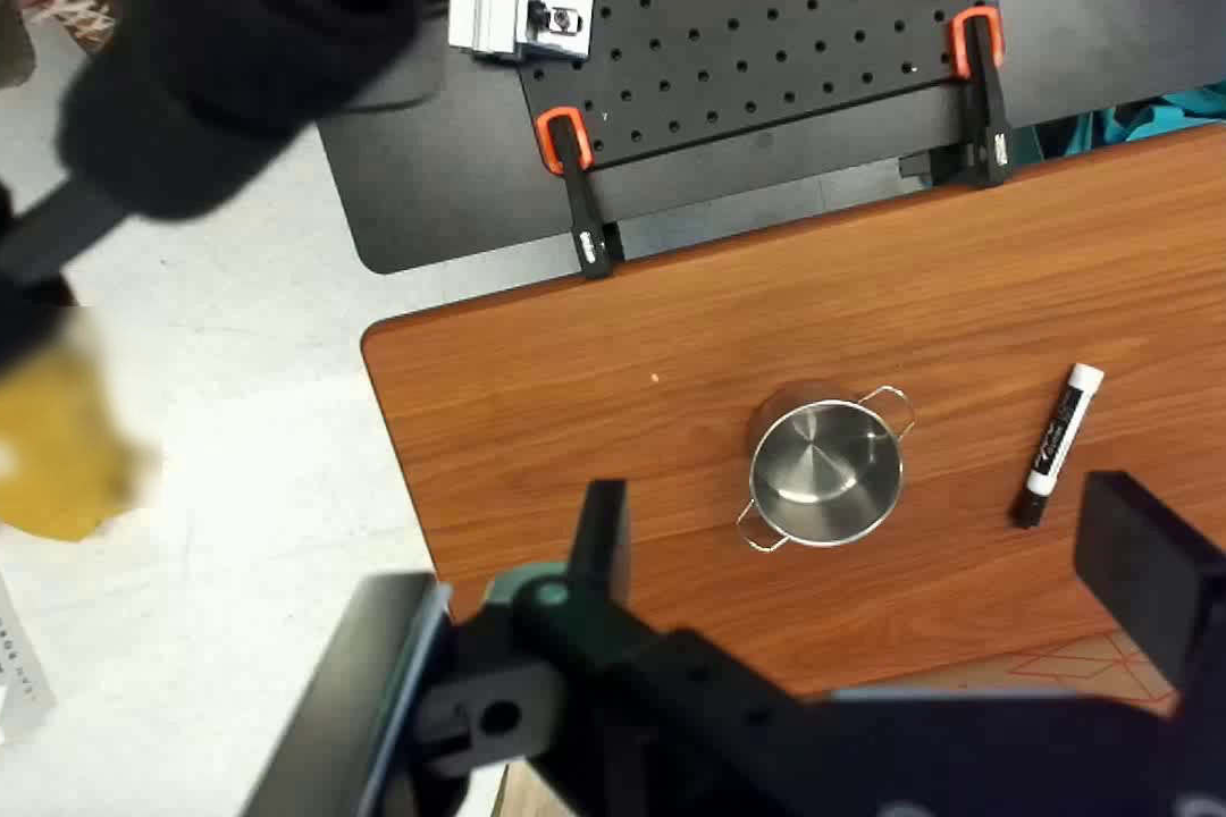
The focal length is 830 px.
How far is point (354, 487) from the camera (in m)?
1.341
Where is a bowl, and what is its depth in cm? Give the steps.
Position in the image: (826, 471)
Edge pixels: (817, 546), (835, 387)
Size in the image = sqrt((835 - 817)**2 + (546 - 387)**2) = 160 px
Real size ~ 10.8 cm
Depth = focal length * real size / size in the image = 830 * 10.8 / 160 = 56.0 cm
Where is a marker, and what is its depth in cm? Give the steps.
Position in the image: (1059, 443)
Edge pixels: (1020, 525), (1090, 367)
Size in the image = sqrt((1090 - 1020)**2 + (525 - 367)**2) = 173 px
Real size ~ 12.2 cm
Depth = focal length * real size / size in the image = 830 * 12.2 / 173 = 58.5 cm
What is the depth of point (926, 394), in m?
0.578
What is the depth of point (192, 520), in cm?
133.8
